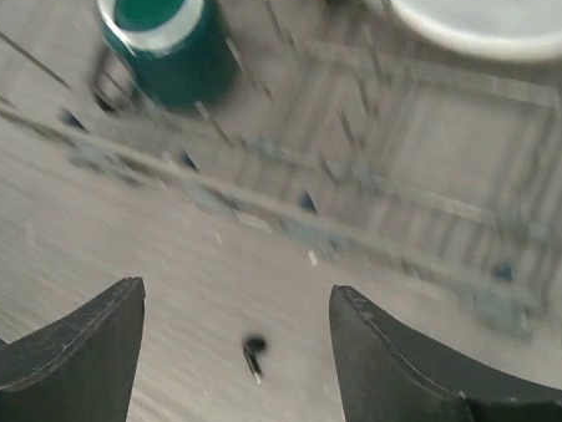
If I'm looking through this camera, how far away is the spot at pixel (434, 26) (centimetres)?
Approx. 30.1 cm
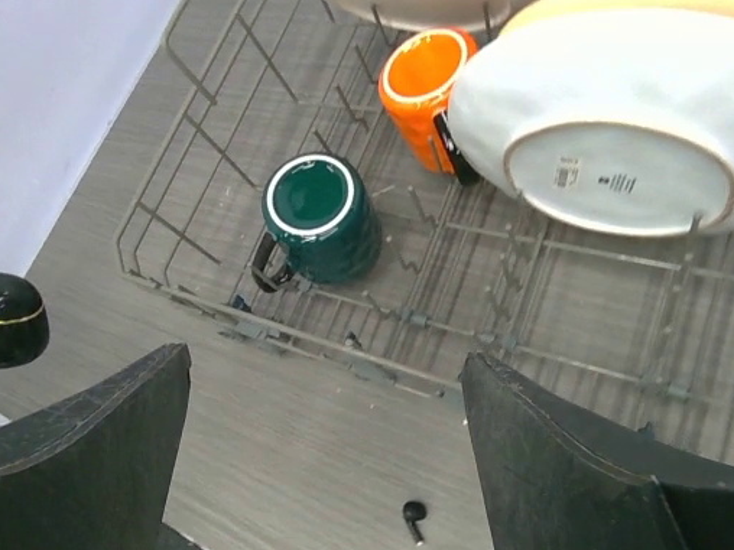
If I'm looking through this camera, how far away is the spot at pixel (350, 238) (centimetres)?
Approx. 44.0 cm
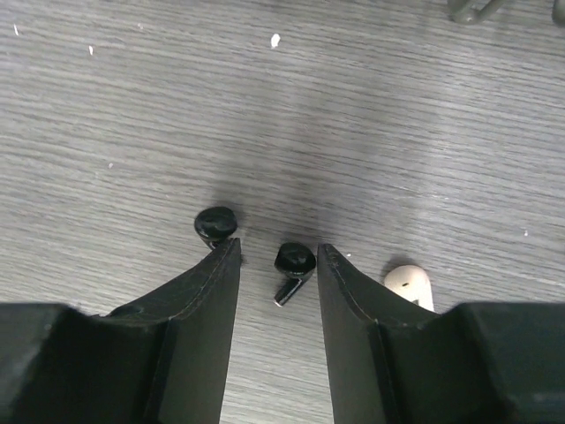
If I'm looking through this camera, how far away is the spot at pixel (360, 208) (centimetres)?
Approx. 15.1 cm
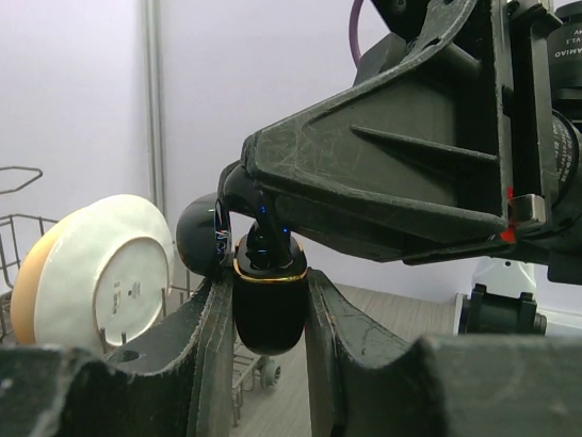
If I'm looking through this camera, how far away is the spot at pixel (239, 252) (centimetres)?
Approx. 13.6 cm
